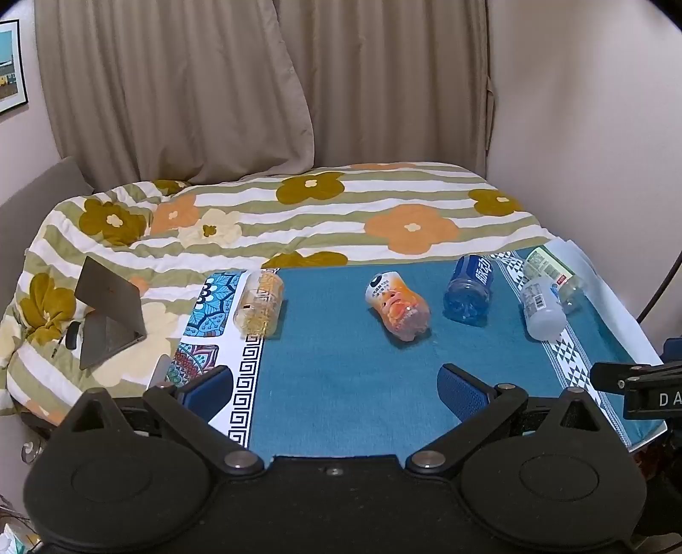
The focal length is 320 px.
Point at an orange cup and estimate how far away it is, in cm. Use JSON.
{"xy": [398, 305], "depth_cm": 38.1}
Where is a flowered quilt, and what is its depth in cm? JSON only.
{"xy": [299, 213], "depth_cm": 105.9}
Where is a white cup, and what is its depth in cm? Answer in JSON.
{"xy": [543, 309], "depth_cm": 35.4}
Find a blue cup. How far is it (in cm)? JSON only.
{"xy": [468, 290], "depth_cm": 38.9}
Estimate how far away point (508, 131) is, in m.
1.124
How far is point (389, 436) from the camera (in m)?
0.314
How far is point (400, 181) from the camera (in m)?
1.173
